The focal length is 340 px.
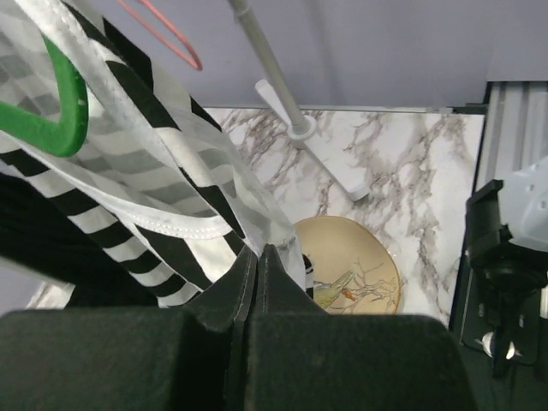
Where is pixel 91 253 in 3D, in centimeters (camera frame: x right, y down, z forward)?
(-24.2, 5.7, 43.5)

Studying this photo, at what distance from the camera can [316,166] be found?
583mm

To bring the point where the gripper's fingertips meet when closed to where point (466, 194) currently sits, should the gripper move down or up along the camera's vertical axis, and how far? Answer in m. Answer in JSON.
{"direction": "up", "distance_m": 0.040}

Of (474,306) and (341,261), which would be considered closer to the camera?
(474,306)

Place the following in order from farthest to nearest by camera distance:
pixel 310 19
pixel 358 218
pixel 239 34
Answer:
pixel 239 34, pixel 310 19, pixel 358 218

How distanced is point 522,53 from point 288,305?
1.918 ft

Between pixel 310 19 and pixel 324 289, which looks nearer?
pixel 324 289

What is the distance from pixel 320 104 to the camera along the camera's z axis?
0.715m

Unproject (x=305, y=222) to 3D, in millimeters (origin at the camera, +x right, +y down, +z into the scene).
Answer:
(44, 19, 504)

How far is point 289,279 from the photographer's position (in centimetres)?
10.0

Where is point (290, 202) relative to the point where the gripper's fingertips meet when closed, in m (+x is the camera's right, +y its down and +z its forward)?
(0.031, -0.031, 0.416)

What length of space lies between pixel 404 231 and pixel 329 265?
0.381ft

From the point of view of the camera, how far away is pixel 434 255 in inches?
17.42

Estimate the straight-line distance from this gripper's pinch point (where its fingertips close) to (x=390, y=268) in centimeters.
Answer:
32.6

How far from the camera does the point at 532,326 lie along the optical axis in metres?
0.360

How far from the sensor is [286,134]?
646 millimetres

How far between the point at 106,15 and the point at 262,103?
15.15 inches

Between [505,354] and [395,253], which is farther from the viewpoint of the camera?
[395,253]

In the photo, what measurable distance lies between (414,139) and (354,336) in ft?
1.857

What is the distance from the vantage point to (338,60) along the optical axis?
60.7 centimetres

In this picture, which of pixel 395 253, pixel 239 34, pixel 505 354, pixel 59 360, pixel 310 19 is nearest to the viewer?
pixel 59 360

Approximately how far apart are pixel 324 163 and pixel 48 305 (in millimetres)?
595

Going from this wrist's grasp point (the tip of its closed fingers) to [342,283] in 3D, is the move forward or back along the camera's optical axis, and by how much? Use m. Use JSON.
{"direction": "forward", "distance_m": 0.308}

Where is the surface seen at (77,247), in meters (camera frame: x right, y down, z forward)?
(-0.252, 0.049, 0.422)

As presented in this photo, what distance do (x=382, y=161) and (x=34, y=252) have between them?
0.496 meters

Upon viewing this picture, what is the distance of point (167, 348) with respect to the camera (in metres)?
0.033

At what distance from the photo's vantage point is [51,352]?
0.103 feet
